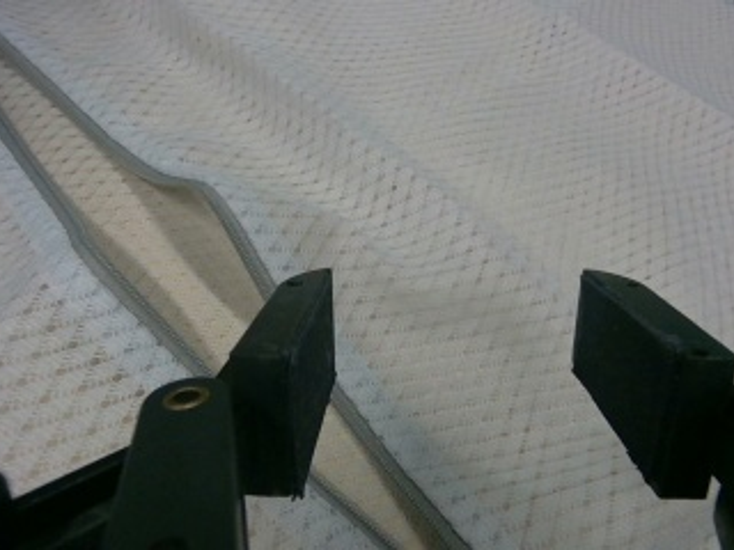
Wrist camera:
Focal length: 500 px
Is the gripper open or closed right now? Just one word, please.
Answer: Open
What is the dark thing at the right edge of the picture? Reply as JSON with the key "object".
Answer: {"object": "gripper finger"}
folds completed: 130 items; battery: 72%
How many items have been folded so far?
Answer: 130 items
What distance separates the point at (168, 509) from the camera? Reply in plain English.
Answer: 5.2 centimetres, roughly.
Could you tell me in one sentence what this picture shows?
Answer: Two dark gripper fingers are held apart over white mesh-like fabric that has a long grey-edged opening running diagonally across the left side.
